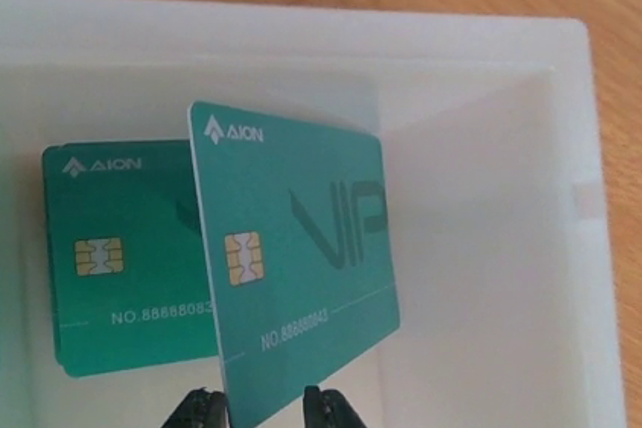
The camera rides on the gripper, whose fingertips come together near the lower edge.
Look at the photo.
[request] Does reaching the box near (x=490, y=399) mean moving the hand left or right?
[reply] right
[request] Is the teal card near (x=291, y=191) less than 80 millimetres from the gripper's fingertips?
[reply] yes
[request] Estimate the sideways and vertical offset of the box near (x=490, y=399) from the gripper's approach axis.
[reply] 2.0 inches to the right and 0.9 inches down
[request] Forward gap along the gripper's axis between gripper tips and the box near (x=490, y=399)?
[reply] 1.2 inches
